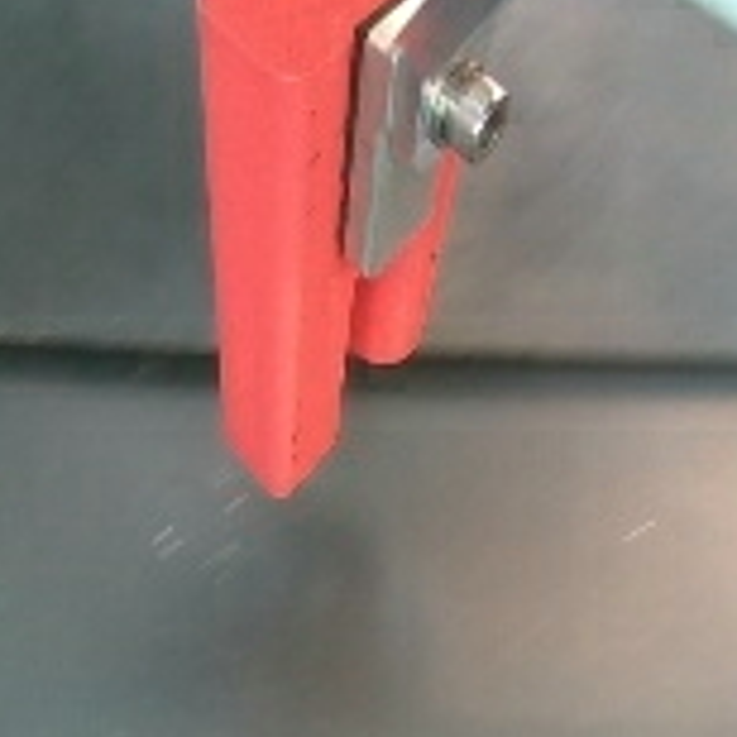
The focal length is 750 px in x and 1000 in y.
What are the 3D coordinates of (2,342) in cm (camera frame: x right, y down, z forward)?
(-13.7, -0.7, 26.6)

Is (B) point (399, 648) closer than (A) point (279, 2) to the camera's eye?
No

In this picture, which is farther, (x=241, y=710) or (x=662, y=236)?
(x=662, y=236)

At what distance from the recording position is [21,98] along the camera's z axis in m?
0.245

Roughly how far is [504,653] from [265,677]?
0.073 metres

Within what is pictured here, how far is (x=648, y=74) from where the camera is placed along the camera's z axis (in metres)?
0.267

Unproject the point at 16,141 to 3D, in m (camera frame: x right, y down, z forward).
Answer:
(-0.123, -0.060, 0.247)

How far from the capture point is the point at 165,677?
8.73 inches

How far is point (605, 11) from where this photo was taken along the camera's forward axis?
0.862 ft

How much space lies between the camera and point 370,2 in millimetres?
127

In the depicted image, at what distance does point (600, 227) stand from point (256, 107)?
0.584 feet

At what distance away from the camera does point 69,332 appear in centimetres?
25.7

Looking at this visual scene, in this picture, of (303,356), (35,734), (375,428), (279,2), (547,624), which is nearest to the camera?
(279,2)

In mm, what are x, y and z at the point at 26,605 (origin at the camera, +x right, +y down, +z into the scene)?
(-107, 56, 225)

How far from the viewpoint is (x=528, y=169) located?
0.876 ft

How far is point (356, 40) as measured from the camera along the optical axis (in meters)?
0.125

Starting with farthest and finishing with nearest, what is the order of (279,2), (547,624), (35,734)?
(547,624), (35,734), (279,2)

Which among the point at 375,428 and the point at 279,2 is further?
the point at 375,428

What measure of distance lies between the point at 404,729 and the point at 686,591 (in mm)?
98

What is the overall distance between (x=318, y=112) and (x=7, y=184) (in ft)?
0.567

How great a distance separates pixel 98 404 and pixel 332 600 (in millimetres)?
98

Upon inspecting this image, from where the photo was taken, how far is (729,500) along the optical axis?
0.883ft

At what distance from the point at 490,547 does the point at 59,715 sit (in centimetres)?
13.9
